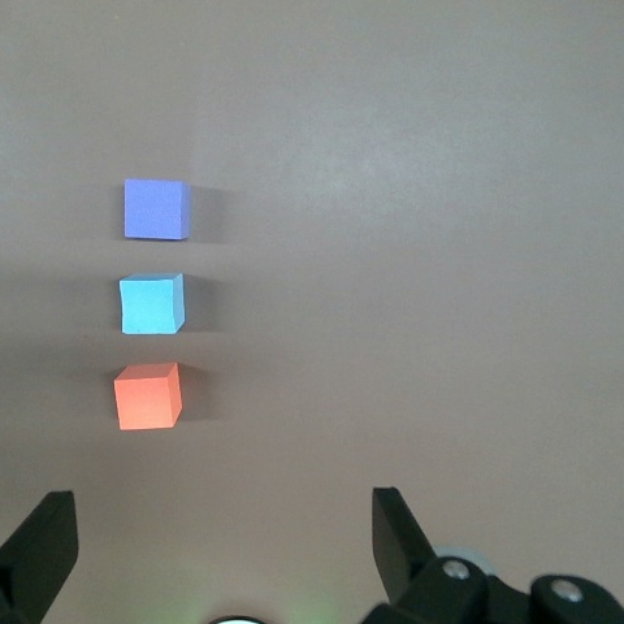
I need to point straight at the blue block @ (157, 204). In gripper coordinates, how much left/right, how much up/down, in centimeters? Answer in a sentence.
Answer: The in-plane displacement from the gripper axis to the blue block @ (157, 204) amounts to 9.0 cm to the left and 13.1 cm up.
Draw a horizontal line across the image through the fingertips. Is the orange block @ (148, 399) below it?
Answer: No.
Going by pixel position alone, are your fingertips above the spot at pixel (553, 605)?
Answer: Yes.
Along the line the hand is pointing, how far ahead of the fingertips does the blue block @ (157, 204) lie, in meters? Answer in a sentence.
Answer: The forward distance from the fingertips along the gripper's pointing direction to the blue block @ (157, 204) is 0.379 m.
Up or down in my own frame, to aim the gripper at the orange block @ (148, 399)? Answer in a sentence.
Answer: To aim directly at the orange block @ (148, 399), the end effector must shift, in its own frame, down.
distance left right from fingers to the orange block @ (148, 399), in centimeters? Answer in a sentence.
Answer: Measured left/right from the fingertips, the orange block @ (148, 399) sits 10.9 cm to the left.
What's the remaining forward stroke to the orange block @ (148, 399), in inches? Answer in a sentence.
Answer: Only counting the approach direction, the orange block @ (148, 399) is forward of the fingertip plane by 15.8 in.
